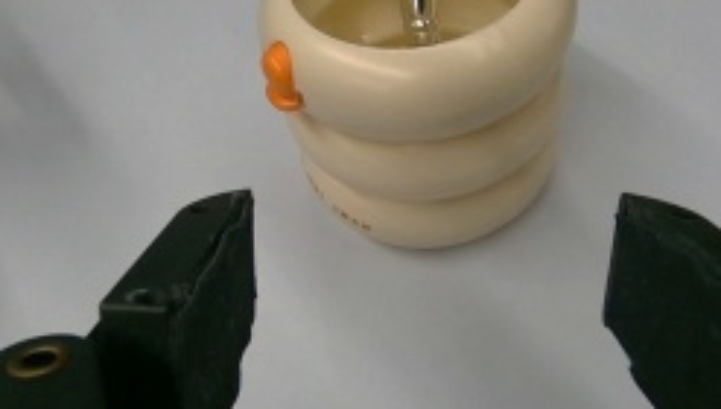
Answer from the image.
Query: What distance is the spot at column 521, row 197 from the camera at? Measure in mm. Tell me briefly.
Result: About 234 mm.
Query: What depth does the camera see the spot at column 413, row 264 at? Measure in mm. Answer in a sentence.
Result: The depth is 252 mm.
Query: Checking: how far is the spot at column 322, row 24 from my camera right now? Measure in mm. Tell me briefly.
Result: Somewhere near 239 mm.
Query: The spot at column 614, row 74: more than 200 mm from the lens or not? Yes or no?
Result: Yes
Query: For the spot at column 156, row 150 and the spot at column 296, row 103, which is farther from the camera? Tell me briefly.
Result: the spot at column 156, row 150
Query: how far away is the spot at column 413, row 264 from the spot at column 170, row 156
Measure in mm. Tell me briefly.
Result: Somewhere around 132 mm.
